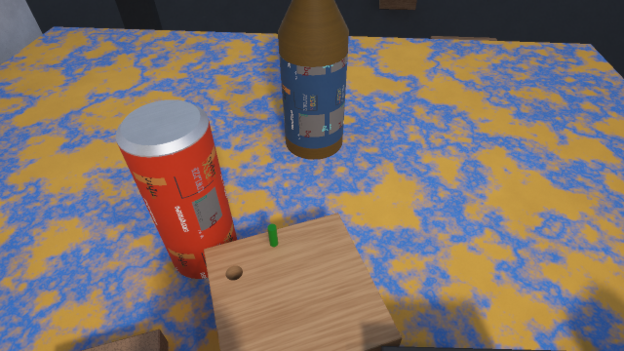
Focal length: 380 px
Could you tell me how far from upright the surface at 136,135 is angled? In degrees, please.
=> 90
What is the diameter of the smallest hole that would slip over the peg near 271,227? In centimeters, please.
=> 0.6
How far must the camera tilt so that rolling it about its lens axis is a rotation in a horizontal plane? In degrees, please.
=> 46
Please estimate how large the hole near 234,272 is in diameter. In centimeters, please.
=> 1.1
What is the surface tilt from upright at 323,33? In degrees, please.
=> 28
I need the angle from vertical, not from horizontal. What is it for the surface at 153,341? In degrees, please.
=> 88
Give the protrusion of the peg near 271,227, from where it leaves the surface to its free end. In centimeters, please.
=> 1.8
